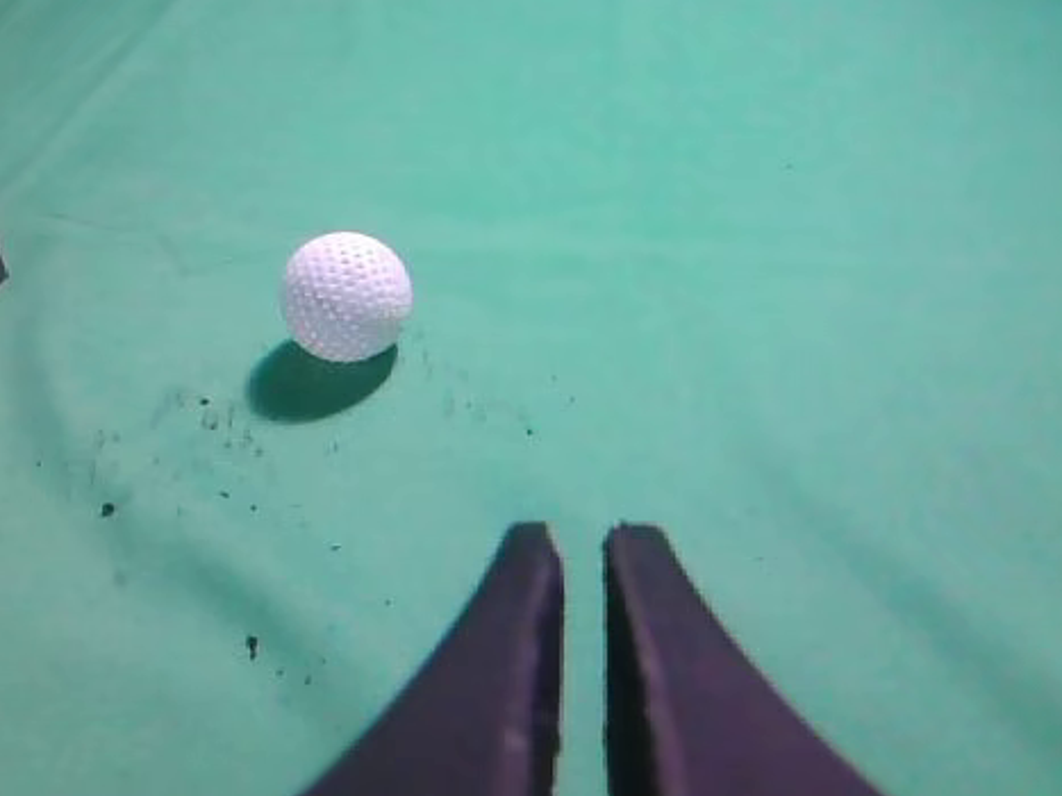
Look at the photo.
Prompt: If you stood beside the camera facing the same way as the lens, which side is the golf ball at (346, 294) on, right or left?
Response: Left

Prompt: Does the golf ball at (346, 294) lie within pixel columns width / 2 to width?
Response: No

